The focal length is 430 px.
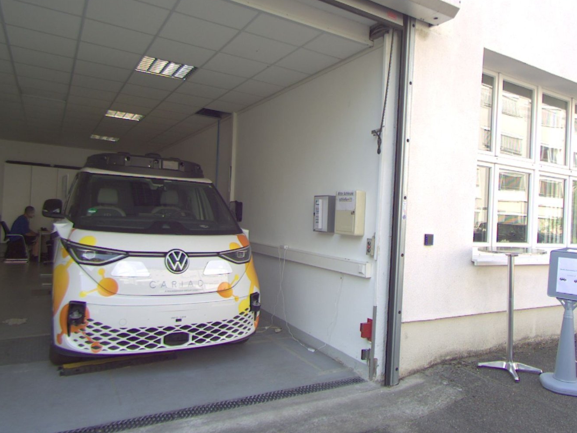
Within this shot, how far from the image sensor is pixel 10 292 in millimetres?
10374

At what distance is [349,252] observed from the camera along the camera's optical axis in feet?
14.1

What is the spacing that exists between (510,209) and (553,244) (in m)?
4.77

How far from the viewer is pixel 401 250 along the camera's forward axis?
3.86 meters

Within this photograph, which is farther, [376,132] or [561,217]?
[561,217]

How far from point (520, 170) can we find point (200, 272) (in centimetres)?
411

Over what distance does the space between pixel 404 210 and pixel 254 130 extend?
3198 mm

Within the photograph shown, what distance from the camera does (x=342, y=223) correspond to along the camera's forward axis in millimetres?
4179

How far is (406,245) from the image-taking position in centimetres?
390

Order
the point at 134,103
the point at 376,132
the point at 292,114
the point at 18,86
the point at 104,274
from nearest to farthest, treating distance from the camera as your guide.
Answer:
the point at 104,274 → the point at 376,132 → the point at 292,114 → the point at 18,86 → the point at 134,103

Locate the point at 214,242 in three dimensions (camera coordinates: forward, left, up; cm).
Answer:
(425, 72, -25)

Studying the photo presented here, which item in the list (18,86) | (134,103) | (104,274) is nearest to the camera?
(104,274)

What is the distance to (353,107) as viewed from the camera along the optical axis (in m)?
4.30

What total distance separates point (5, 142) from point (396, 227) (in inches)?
471

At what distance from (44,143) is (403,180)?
11.5m

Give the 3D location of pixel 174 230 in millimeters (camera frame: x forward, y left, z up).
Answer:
(4162, 1090, -129)

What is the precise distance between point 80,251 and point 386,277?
2.70 metres

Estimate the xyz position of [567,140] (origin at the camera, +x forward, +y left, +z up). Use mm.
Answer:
(5717, -3826, 1004)

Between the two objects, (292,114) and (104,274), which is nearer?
(104,274)

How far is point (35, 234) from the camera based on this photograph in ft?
35.4

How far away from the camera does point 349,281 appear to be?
14.1 ft

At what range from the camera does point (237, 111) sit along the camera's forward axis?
707 centimetres

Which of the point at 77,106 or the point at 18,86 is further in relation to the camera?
the point at 77,106
